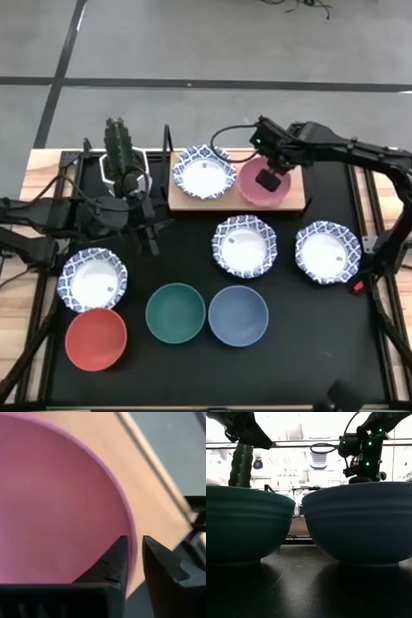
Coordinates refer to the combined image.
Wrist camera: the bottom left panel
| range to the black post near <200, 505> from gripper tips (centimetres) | 21.2 |
